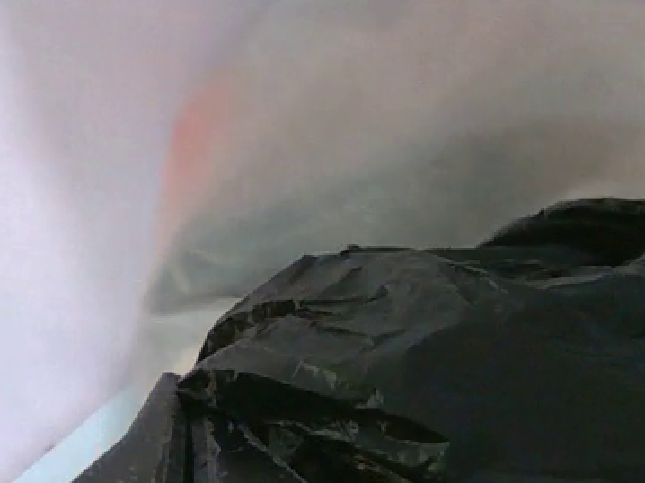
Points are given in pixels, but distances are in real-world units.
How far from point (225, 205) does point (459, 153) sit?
0.11 meters

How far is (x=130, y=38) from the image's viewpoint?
24.08 inches

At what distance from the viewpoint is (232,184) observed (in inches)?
14.57

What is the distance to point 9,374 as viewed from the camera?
0.83 metres

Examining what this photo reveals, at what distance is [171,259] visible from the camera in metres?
0.38

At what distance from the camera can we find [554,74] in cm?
31.7

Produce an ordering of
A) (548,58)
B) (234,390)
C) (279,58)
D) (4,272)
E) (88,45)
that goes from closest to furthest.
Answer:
(234,390), (548,58), (279,58), (88,45), (4,272)

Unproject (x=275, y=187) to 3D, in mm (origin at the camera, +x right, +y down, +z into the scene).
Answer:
(-22, -24, 351)

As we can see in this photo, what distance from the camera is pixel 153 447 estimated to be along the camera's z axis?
0.10 m

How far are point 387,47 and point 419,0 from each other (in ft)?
0.10

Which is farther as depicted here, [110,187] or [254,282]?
[110,187]

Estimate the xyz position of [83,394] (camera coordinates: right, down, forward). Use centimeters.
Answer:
(-28.3, 18.1, 87.9)

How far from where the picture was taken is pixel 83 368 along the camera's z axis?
0.85m

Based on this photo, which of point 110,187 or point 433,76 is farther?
point 110,187

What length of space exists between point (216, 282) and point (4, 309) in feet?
1.67

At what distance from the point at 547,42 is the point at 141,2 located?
0.37 m

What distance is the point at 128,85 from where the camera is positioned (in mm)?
637

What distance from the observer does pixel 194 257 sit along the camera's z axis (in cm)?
36.0

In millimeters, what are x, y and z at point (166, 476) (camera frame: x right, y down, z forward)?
(-19, 28, 89)

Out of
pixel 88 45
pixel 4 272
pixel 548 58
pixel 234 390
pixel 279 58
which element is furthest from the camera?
pixel 4 272

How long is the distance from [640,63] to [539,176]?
0.06m

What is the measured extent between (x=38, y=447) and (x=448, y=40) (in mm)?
798

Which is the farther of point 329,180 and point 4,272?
point 4,272
